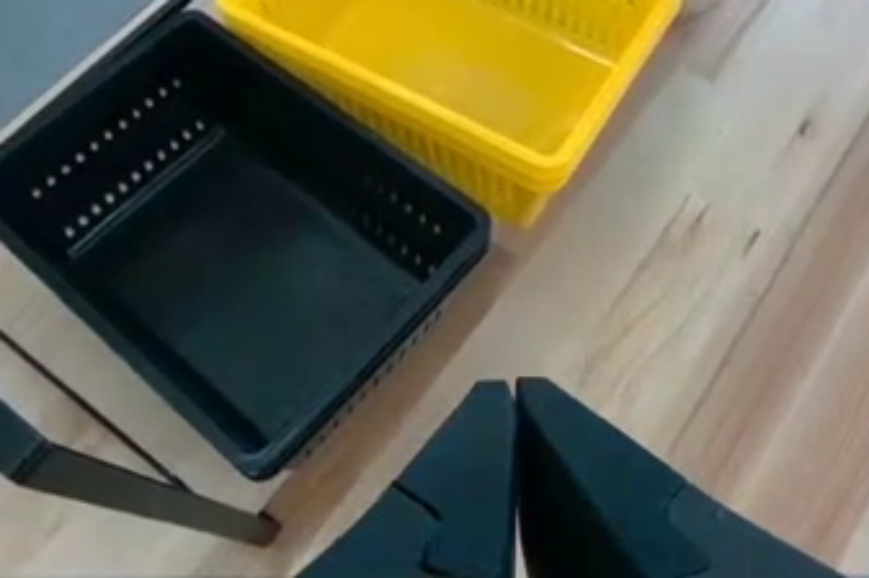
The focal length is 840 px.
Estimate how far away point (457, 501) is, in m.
0.071
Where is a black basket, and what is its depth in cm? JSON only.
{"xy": [230, 251], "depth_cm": 34.8}
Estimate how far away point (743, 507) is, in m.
0.341
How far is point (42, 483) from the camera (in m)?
0.183
